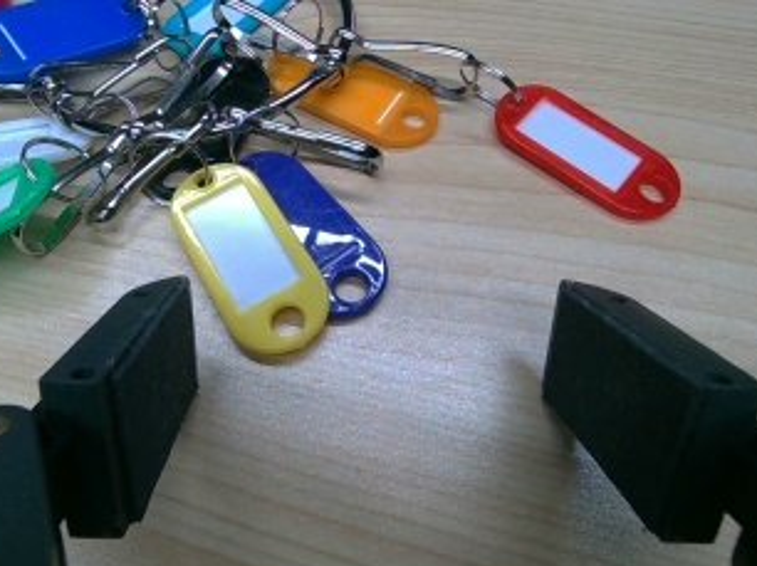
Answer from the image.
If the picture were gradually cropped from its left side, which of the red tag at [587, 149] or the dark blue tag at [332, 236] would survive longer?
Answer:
the red tag
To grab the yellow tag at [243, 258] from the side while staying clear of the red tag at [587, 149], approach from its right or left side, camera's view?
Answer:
left
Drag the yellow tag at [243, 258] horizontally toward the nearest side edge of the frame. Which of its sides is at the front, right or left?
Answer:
left
